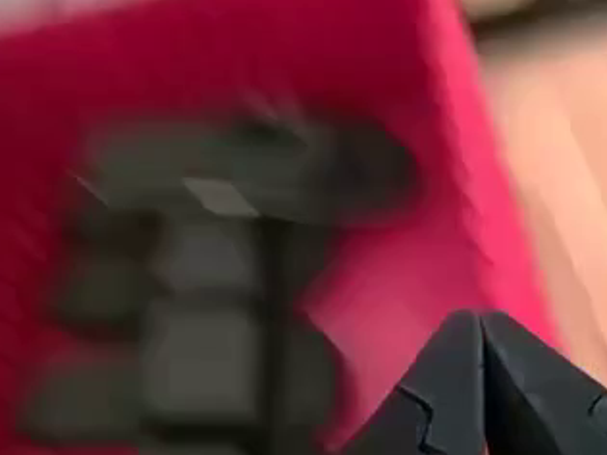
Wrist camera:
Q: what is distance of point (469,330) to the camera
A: 92 mm
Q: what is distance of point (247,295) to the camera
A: 517 mm
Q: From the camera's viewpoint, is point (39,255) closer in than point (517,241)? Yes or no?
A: no
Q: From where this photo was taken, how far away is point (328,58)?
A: 587 mm
